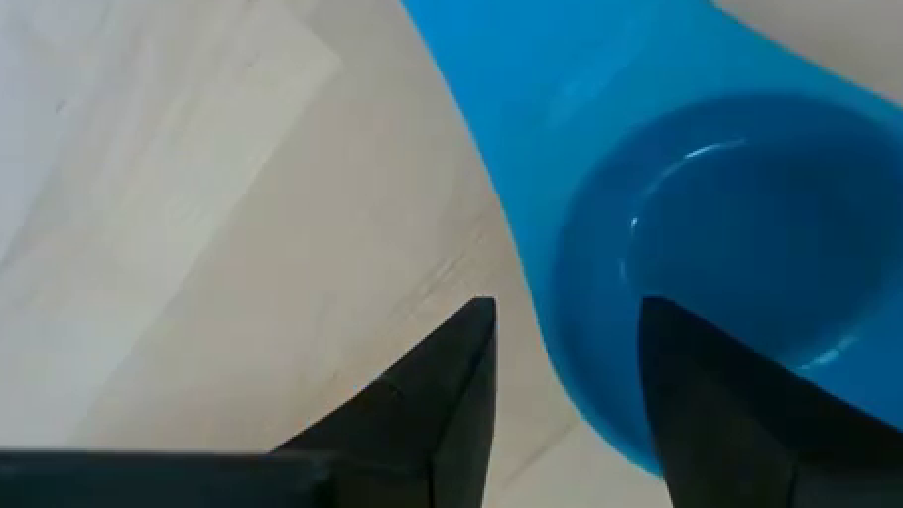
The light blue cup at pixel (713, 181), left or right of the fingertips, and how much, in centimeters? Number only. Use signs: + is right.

3.0

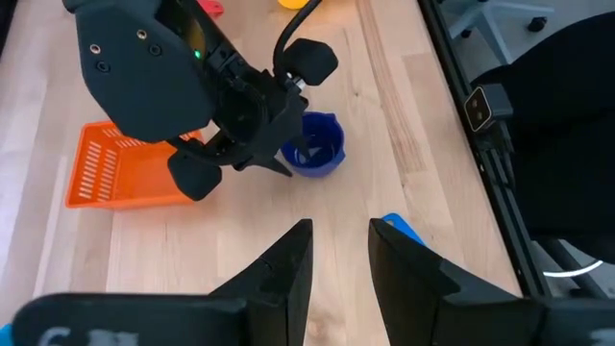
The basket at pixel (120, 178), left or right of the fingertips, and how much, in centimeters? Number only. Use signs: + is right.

-27.3

